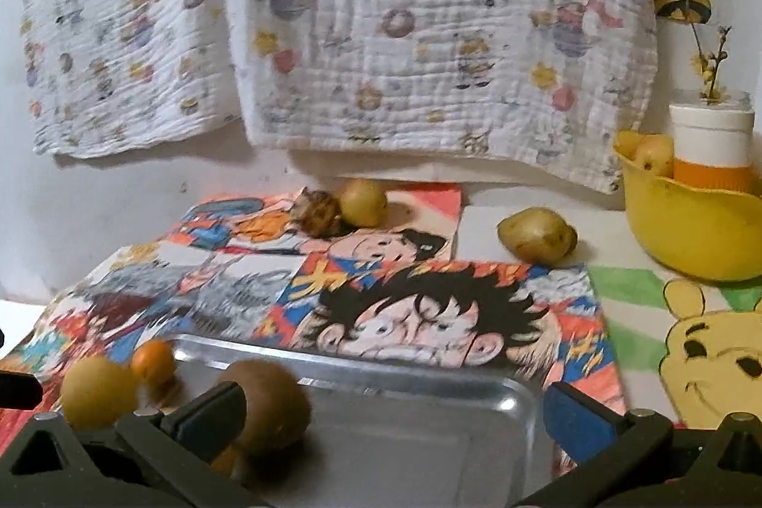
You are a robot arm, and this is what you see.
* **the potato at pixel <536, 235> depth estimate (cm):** 38
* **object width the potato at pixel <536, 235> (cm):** 6
